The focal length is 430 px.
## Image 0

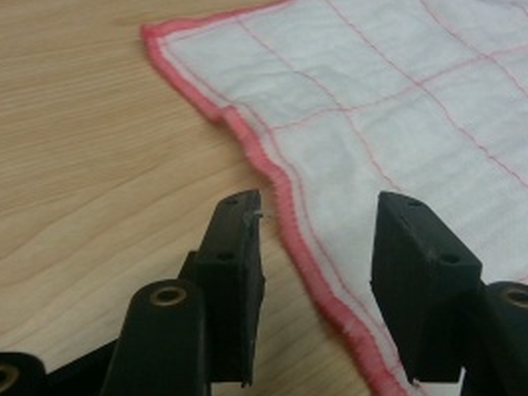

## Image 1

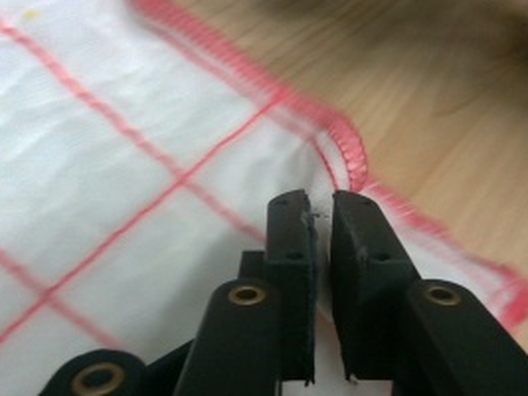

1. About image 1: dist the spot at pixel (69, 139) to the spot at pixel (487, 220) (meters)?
approx 0.136 m
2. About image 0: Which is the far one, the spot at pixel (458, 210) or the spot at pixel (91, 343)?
The spot at pixel (458, 210) is further away.
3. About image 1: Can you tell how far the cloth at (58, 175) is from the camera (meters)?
Approximately 0.124 m.
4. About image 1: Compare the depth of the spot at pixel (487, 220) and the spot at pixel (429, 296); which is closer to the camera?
The spot at pixel (429, 296).
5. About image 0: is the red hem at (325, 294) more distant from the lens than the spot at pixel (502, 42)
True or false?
false
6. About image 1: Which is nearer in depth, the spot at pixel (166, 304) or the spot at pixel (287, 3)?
The spot at pixel (166, 304) is closest.
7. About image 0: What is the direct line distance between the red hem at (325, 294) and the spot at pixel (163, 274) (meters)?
It's about 0.052 m.
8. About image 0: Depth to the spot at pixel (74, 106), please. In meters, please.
Roughly 0.178 m.
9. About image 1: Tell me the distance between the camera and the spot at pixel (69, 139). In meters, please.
About 0.129 m.
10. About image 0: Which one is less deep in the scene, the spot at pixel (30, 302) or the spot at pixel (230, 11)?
The spot at pixel (30, 302), I think.
